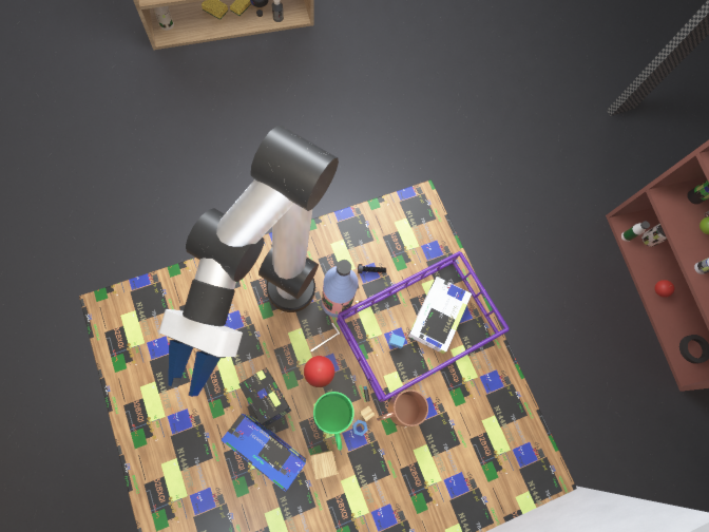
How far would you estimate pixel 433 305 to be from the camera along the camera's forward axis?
129.7cm

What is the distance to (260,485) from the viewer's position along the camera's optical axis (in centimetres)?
117.4

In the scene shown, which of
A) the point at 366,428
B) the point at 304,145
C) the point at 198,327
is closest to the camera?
the point at 304,145

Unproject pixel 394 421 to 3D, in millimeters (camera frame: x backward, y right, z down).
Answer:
(-1225, 92, 364)

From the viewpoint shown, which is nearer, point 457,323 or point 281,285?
point 281,285

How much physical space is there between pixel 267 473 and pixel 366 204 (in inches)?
28.51

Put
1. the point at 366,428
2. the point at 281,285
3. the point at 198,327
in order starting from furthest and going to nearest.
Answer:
the point at 366,428
the point at 281,285
the point at 198,327

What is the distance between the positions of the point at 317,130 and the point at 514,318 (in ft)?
3.77

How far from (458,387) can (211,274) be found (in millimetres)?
696

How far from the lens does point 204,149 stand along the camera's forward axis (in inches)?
87.03

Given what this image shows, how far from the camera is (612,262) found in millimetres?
2205

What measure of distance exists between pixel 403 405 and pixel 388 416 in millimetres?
94

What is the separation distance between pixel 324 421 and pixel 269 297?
32.3cm

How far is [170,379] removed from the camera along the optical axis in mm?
902

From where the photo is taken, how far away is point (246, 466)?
1.18 m

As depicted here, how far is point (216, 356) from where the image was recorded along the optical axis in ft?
2.86

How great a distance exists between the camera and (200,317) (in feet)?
2.85

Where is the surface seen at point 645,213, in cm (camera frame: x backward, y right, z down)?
(-227.0, 125.3, -22.5)

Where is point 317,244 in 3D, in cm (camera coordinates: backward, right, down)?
(-135.9, -9.8, -5.6)

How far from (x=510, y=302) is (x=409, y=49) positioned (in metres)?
1.27

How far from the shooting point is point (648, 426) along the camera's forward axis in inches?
79.06

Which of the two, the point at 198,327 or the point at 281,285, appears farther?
the point at 281,285

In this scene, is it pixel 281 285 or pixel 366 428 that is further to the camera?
pixel 366 428
